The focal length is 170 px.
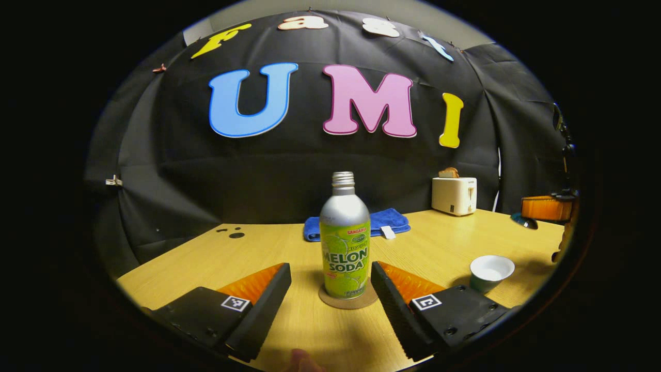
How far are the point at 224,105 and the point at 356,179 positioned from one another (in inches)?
20.64

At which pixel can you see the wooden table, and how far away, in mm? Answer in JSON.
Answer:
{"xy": [444, 248], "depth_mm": 282}

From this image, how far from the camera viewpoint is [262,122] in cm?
42.8

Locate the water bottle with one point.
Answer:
(345,238)

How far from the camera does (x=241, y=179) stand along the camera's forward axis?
47.5 cm

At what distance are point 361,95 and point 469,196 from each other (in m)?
0.551

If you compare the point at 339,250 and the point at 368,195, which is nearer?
the point at 339,250

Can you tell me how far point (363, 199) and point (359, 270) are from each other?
1.260 ft

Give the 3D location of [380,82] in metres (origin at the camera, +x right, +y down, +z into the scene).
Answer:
(0.178, -0.431, 0.450)

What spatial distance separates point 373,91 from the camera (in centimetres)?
45.3

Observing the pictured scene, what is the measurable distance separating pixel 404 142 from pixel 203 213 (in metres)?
0.782

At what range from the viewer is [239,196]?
0.490 metres

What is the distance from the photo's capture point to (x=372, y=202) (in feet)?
1.794

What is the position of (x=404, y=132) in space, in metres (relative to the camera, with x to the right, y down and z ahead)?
(0.251, -0.223, 0.494)

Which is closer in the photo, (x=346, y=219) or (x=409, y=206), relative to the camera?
(x=346, y=219)

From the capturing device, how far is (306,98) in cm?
43.8

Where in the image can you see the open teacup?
(489, 272)

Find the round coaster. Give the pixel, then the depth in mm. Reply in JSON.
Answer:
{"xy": [351, 304], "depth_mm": 167}

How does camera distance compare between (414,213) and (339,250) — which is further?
(414,213)

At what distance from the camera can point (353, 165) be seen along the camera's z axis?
51.0cm

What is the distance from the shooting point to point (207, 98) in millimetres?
372
